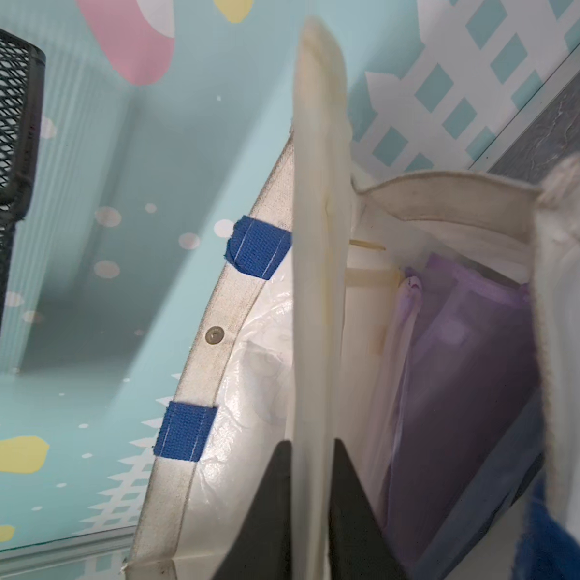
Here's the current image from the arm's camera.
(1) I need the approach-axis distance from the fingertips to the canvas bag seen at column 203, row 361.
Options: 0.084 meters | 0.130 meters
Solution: 0.130 meters
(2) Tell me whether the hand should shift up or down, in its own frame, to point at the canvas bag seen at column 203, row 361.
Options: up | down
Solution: down
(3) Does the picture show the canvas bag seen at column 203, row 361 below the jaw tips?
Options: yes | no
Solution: no
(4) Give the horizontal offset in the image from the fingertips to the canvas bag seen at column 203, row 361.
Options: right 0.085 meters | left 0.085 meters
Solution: left 0.085 meters
